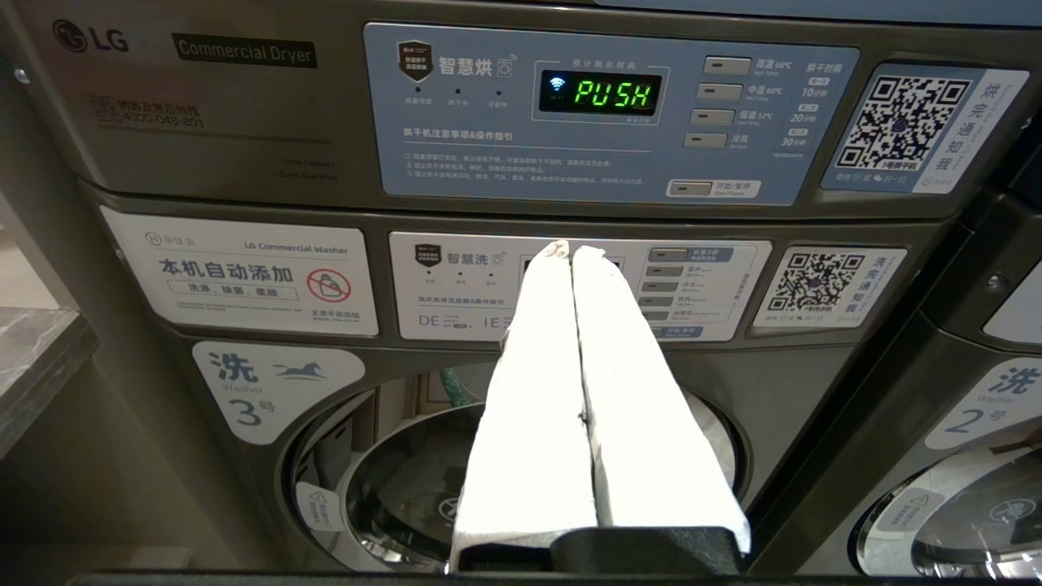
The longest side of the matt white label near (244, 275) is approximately 186 mm.
